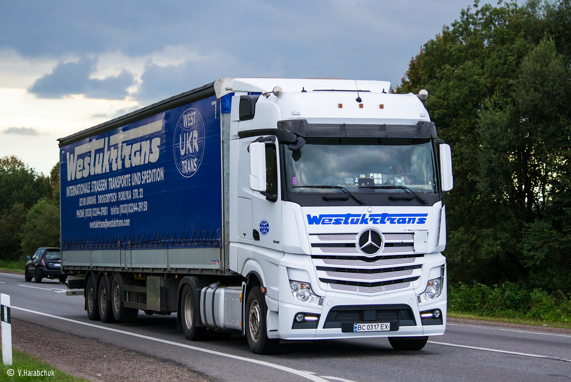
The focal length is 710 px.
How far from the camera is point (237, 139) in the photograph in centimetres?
1110

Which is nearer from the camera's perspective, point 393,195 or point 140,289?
point 393,195

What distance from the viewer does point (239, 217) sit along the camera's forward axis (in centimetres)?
1090

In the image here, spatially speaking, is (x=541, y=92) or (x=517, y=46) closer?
(x=541, y=92)

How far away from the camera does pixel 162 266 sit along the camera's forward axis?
44.7 feet

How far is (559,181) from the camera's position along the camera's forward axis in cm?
2412

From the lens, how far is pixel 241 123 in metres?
11.0

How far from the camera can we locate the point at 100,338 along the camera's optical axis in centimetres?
1302

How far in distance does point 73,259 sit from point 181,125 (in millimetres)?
7446

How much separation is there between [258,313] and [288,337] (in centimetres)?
93

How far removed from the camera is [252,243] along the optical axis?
1039 centimetres

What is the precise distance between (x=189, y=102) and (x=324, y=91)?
3352 mm

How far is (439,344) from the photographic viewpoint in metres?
11.4

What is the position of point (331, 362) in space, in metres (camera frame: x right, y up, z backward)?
(0.60, -2.24, -9.35)

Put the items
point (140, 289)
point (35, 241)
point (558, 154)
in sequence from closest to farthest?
point (140, 289) → point (558, 154) → point (35, 241)

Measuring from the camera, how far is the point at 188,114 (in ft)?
41.7

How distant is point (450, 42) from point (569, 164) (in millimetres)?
11679

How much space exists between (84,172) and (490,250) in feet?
50.8

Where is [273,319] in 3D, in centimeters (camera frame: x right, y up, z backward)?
(-16, -171, -950)

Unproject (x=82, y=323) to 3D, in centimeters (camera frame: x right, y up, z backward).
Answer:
(-470, -306, -1645)

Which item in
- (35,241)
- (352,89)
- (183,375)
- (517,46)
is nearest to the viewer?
(183,375)

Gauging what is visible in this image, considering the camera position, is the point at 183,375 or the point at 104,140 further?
the point at 104,140

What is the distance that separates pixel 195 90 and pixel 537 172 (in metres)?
17.9
